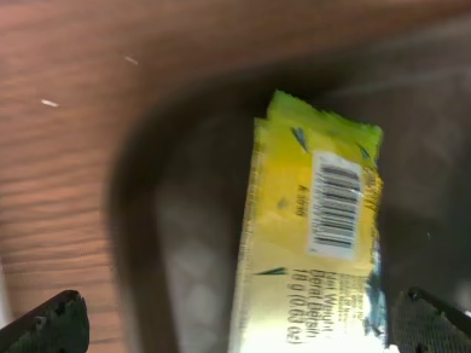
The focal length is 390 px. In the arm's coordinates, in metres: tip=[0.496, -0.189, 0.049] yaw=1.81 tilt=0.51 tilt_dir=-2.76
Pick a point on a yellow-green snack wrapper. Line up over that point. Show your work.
Yellow-green snack wrapper: at (308, 314)
Where the gripper would land: (239, 286)
Gap right in the picture ≈ 0.021 m
Gap up in the picture ≈ -0.007 m
Picture right, in the arm's axes = (cos(yaw), sin(yaw)) = (cos(1.81), sin(1.81)) = (-0.237, 0.972)
Picture up, in the arm's axes = (-sin(yaw), cos(yaw)) = (-0.972, -0.237)
Move = gap right × picture right + gap up × picture up = 0.021 × (-0.237, 0.972) + (-0.007) × (-0.972, -0.237) = (0.002, 0.022) m
New position = tip + move = (0.496, -0.189) + (0.002, 0.022) = (0.498, -0.167) m
Distance to move = √(0.002² + 0.022²) = 0.022 m
Lined up before the move (within 0.02 m)? 0.022 ≥ 0.02, so no
